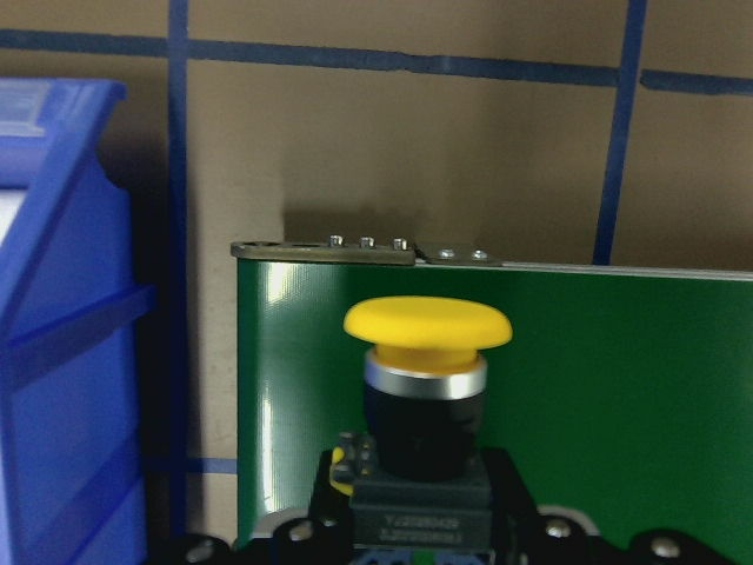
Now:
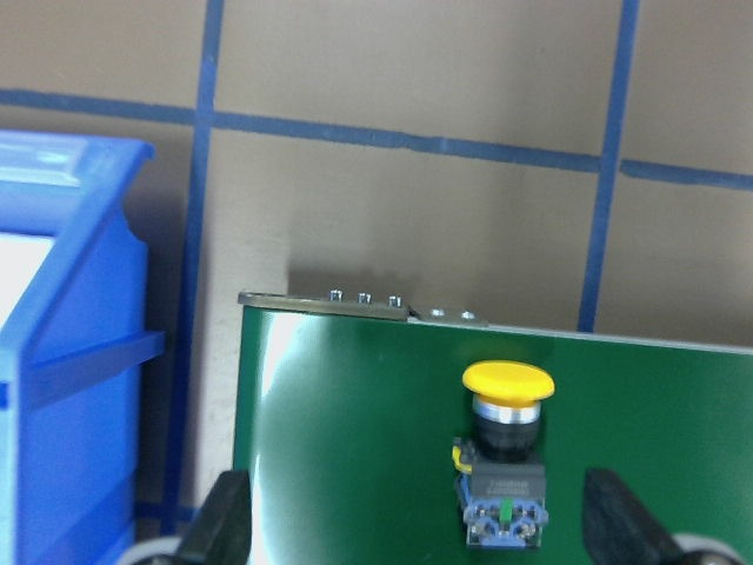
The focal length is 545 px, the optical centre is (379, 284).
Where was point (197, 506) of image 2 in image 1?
[207, 458]
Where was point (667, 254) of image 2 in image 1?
[690, 175]
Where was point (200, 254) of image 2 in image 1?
[187, 200]
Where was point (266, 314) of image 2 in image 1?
[262, 266]
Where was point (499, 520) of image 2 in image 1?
moved
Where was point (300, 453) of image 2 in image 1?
[309, 406]
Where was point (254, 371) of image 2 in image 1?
[255, 325]
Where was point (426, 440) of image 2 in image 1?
hidden
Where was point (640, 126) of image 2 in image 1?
[663, 31]
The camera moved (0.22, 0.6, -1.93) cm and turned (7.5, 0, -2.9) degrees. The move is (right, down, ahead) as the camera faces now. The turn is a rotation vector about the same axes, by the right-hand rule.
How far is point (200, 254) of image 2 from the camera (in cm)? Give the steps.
Match in image 1: (187, 200)
Lens distortion: small
Without the rotation = (187, 200) rotated by (-7.5, 0, 2.9) degrees = (192, 263)
Parallax in y = 263 - 254 = 9 px, too small to triangulate
Depth ≈ 32.5 cm
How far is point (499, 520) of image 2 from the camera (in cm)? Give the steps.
Match in image 1: it moved, so can't triangulate
Depth ≈ 25.4 cm
